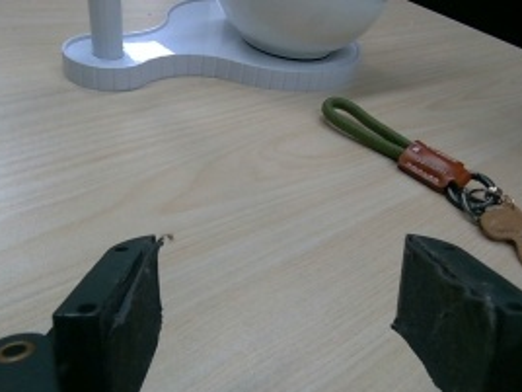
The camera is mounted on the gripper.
Suppose the picture is rotated 270 degrees counterclockwise. Is the orange leather tag at [423, 160] then in the top or bottom half?
[A] top
[B] bottom
Answer: [B] bottom
If you stood in front of the camera looking at it, would the orange leather tag at [423, 160] be on your right?
[A] yes
[B] no
Answer: [B] no
